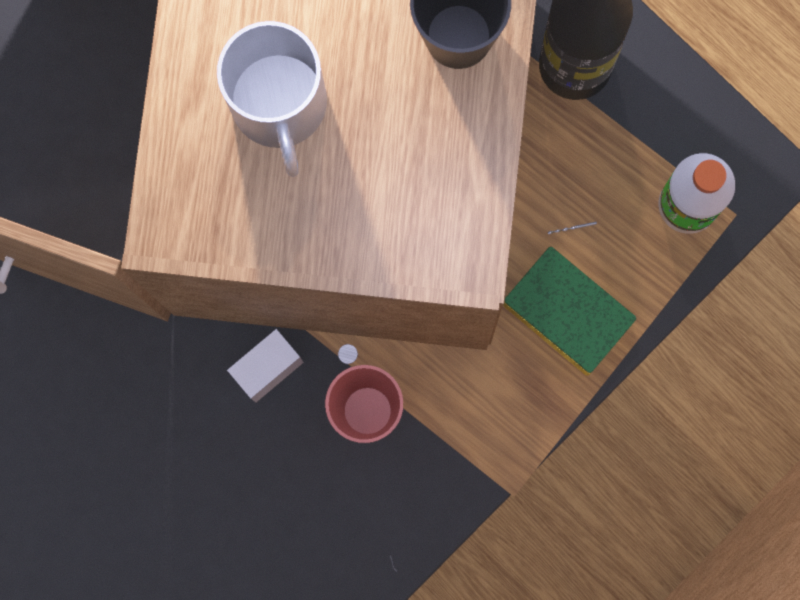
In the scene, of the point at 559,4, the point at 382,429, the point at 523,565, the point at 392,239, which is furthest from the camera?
the point at 523,565

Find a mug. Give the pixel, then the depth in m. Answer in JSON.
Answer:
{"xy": [273, 86], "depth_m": 1.510}

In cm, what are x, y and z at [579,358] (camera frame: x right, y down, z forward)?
(17.7, 5.8, 175.2)

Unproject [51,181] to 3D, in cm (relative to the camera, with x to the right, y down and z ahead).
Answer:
(-35.7, -12.1, 182.2)

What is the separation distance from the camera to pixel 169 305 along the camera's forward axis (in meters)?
1.72

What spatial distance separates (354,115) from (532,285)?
1.106 ft

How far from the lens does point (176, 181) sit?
150.4 centimetres

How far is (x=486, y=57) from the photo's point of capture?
1.51 metres

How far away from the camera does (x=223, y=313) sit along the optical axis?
1.74m

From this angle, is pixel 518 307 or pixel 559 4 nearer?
pixel 559 4

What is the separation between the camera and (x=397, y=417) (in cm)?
168.7

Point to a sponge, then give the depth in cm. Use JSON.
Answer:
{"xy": [569, 311], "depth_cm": 175.9}

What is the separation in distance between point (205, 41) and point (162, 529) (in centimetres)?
52.0

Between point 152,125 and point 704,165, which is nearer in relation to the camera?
point 152,125

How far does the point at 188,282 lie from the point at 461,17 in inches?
12.86

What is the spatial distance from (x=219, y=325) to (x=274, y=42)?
411mm

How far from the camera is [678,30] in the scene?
2.56 meters

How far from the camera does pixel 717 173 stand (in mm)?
1666

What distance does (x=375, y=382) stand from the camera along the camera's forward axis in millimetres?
1750
